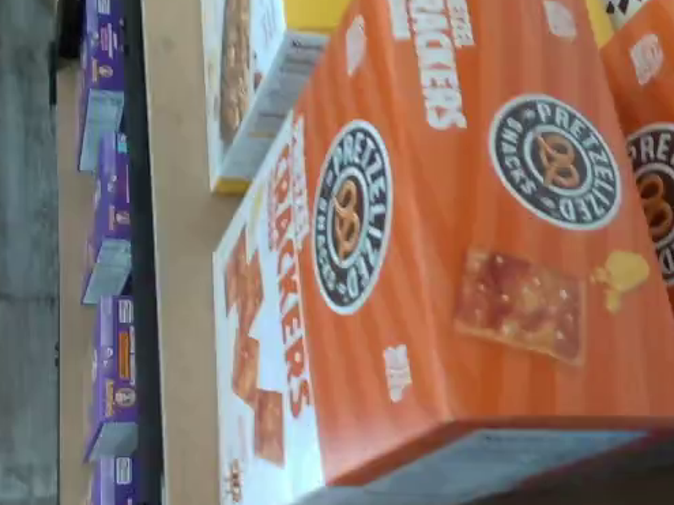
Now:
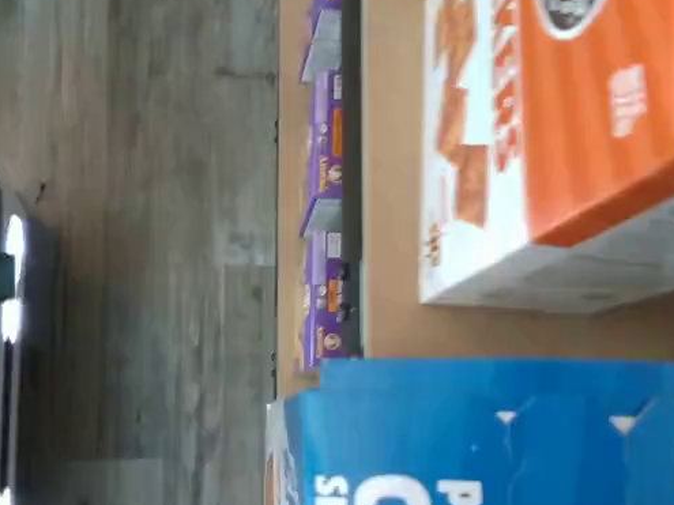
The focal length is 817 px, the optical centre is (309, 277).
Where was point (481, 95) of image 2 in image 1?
[272, 348]
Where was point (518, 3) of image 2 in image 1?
[299, 276]
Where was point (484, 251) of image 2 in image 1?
[285, 490]
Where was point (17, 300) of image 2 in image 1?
out of view
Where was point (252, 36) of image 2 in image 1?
[30, 261]
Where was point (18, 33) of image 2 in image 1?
out of view
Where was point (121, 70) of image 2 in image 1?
out of view
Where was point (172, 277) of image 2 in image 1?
out of view
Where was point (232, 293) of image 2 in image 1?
out of view
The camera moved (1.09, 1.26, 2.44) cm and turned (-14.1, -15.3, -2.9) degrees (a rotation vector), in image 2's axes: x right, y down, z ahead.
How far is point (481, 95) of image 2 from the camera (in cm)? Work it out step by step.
Same point in image 1: (272, 348)
Lens distortion: small
Corrected for the turn = (272, 348) rotated by (14.1, 15.3, 2.9) degrees = (497, 147)
Disparity in y = 147 - 95 = 52 px
Pixels from centre = 147 - 277 = -130 px
Depth = (focal length × move down - pixels from centre × move ahead) / disparity = (817 × 1.26 - (-130) × 2.44) / 52 = (1029.42 - (-317.2)) / 52 = 1346.62 / 52 = 25.9 cm
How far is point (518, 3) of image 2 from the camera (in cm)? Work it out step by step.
Same point in image 1: (299, 276)
Lens distortion: small
Corrected for the turn = (299, 276) rotated by (14.1, 15.3, 2.9) degrees = (532, 71)
Disparity in y = 71 - 3 = 68 px
Pixels from centre = 71 - 277 = -206 px
Depth = (focal length × move down - pixels from centre × move ahead) / disparity = (817 × 1.26 - (-206) × 2.44) / 68 = (1029.42 - (-502.64)) / 68 = 1532.06 / 68 = 22.5 cm
